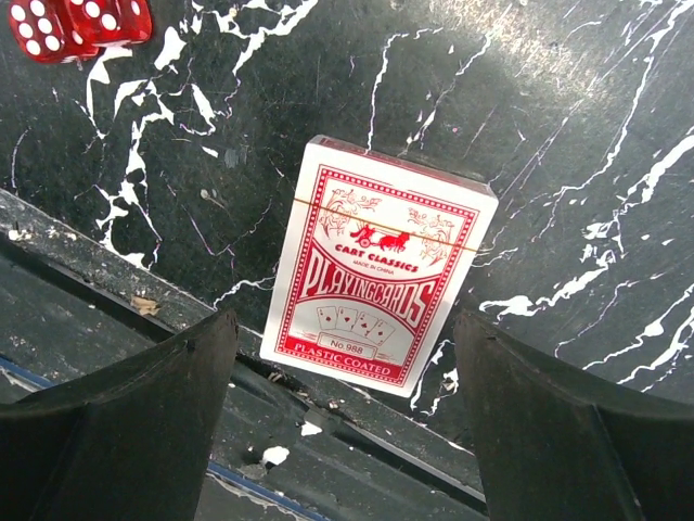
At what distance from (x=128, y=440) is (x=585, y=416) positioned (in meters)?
0.079

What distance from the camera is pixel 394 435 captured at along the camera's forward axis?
21.7 centimetres

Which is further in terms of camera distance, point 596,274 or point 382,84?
point 596,274

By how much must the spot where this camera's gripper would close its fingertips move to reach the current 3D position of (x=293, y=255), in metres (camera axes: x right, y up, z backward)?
(-0.018, 0.023, -0.003)

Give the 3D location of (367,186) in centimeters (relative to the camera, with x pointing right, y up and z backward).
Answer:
(0.6, 2.5, -13.8)

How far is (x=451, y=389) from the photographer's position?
19.8cm

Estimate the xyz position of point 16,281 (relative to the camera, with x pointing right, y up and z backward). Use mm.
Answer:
(-156, -8, -198)

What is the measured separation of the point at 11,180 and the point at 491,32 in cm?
19.1

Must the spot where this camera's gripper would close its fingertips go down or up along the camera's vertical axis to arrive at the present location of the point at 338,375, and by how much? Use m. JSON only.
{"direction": "down", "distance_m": 0.026}

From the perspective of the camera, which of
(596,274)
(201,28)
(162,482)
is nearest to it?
(162,482)

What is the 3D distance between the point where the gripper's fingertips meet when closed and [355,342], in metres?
0.021

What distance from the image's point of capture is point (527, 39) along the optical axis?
0.434 feet

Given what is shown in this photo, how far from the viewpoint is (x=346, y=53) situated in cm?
13.9

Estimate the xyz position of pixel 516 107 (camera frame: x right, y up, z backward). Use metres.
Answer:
(0.057, 0.052, -0.142)

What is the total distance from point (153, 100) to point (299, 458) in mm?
188

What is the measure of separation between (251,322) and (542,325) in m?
0.126

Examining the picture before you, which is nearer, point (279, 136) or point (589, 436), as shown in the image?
point (589, 436)

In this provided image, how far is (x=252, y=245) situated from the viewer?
0.174 m

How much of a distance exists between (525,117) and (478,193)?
32 mm

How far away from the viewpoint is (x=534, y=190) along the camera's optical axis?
0.153 m

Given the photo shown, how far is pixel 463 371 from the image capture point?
13.7 centimetres

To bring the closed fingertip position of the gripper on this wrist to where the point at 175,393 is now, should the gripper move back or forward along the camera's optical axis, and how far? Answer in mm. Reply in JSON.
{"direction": "back", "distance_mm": 52}

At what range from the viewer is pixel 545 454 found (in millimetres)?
80

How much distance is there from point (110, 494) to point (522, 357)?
0.287ft

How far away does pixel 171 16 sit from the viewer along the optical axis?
0.457ft

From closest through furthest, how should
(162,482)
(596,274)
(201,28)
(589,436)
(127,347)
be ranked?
(589,436) → (162,482) → (201,28) → (596,274) → (127,347)

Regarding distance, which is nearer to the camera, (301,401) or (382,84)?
(382,84)
